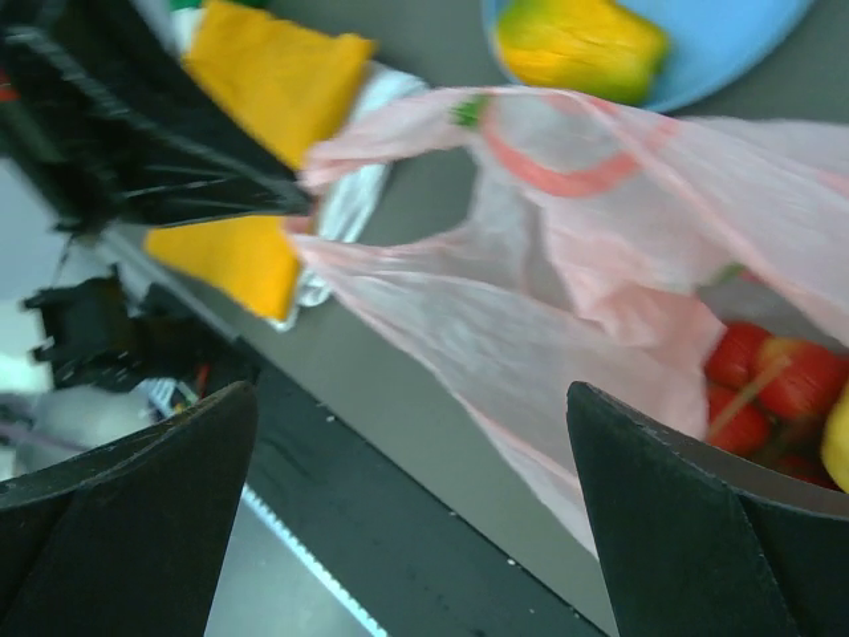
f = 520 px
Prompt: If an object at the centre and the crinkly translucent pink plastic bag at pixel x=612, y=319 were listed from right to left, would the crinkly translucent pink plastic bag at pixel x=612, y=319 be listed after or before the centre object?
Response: before

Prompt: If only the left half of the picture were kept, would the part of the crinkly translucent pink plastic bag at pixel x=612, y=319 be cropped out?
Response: yes

